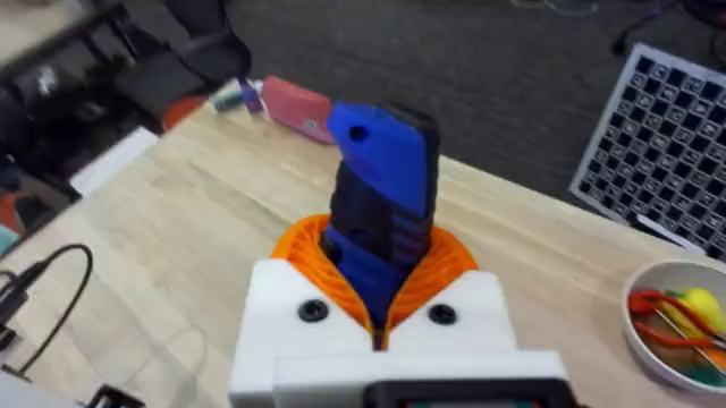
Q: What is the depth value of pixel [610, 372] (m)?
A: About 0.507 m.
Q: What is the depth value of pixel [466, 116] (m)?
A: About 2.252 m.
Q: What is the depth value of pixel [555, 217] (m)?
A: About 0.662 m.
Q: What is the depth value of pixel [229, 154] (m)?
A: About 0.907 m.
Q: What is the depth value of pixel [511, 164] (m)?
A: About 2.009 m.
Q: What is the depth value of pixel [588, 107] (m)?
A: About 2.130 m.
